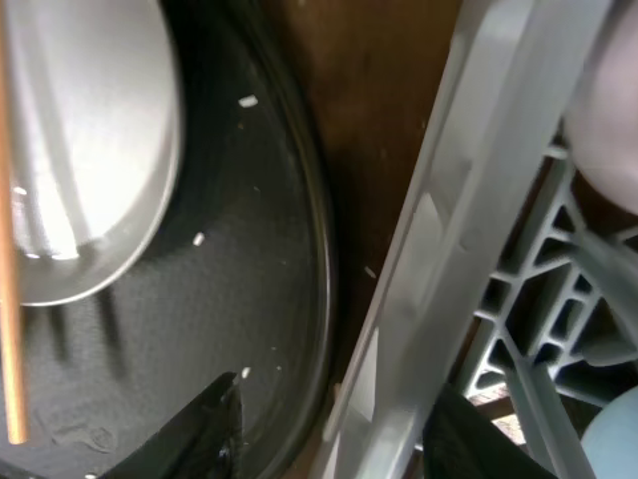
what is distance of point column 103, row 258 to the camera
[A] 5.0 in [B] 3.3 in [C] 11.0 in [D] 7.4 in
[D]
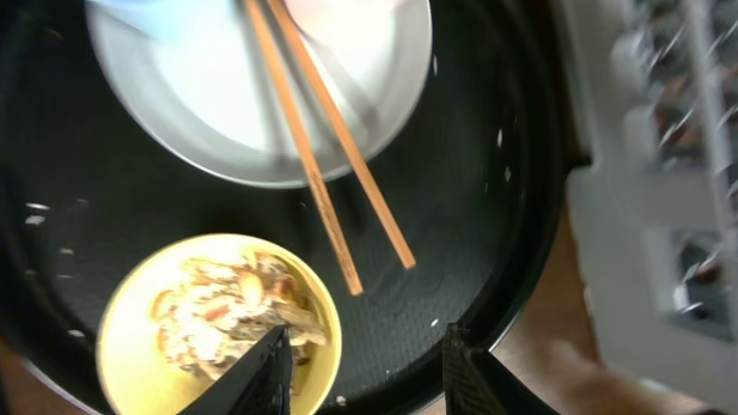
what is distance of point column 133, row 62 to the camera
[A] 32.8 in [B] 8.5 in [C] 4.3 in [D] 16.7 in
[B]
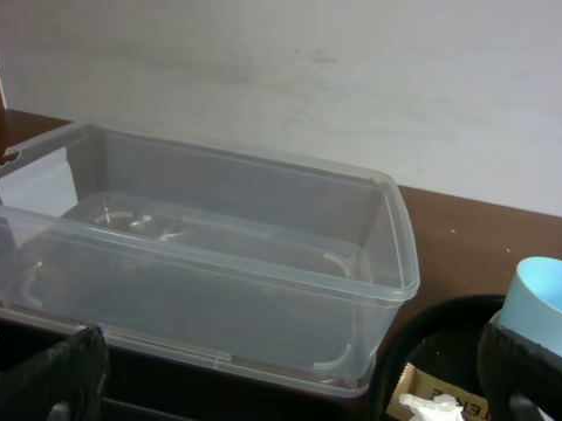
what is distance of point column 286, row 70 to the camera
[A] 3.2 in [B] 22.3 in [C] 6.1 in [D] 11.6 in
[B]
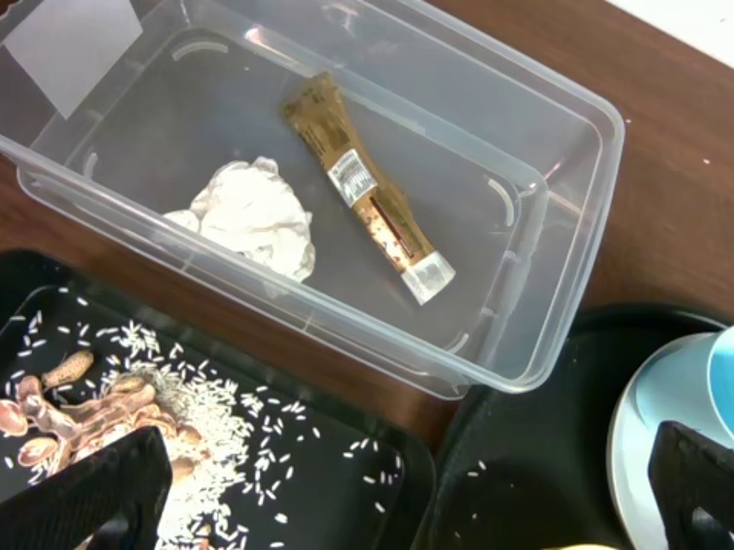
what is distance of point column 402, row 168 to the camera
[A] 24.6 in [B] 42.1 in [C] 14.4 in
[C]
